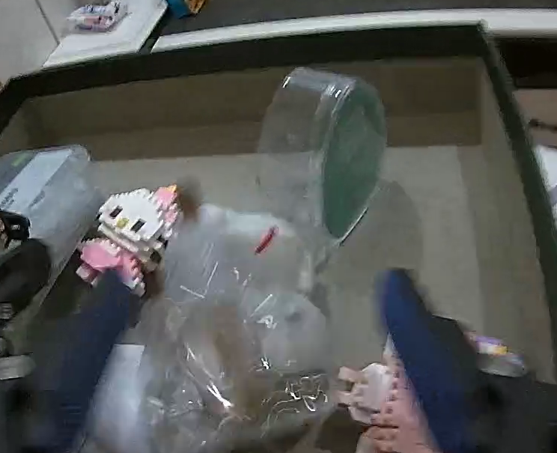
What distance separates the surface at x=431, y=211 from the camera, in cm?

19.1 centimeters

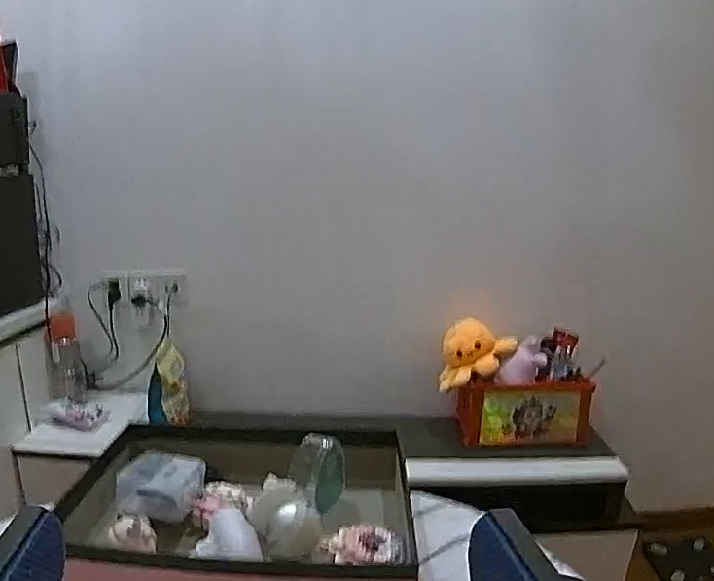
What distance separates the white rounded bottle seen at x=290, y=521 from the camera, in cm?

42.1 centimeters

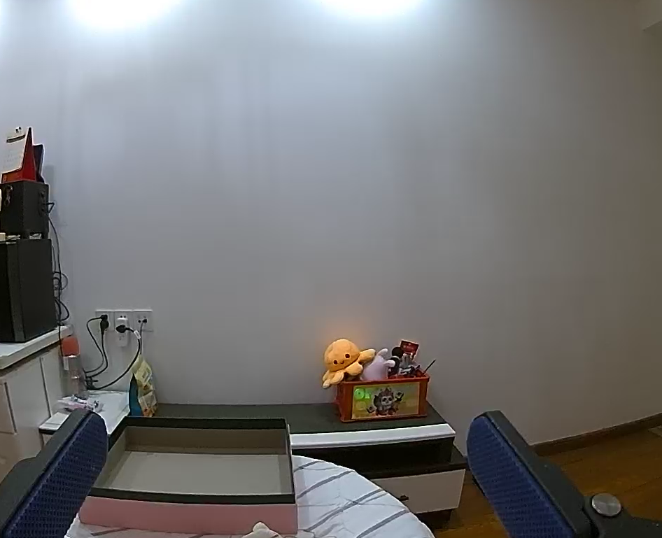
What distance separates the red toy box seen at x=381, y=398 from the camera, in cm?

147.5 centimeters

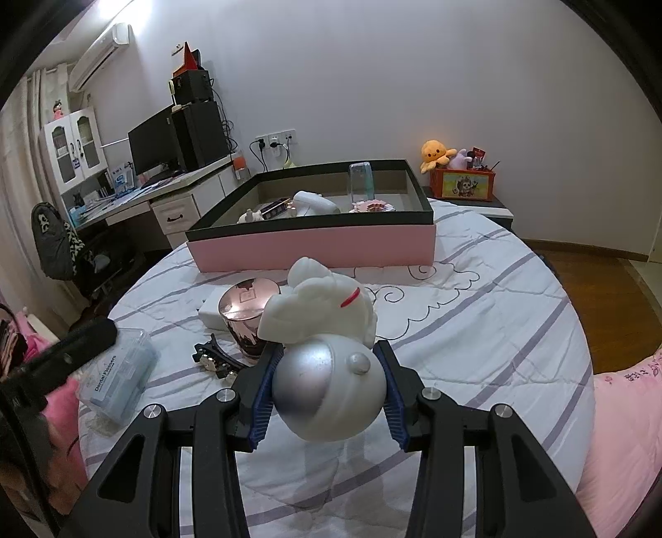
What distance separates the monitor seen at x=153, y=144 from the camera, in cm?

116.7 centimeters

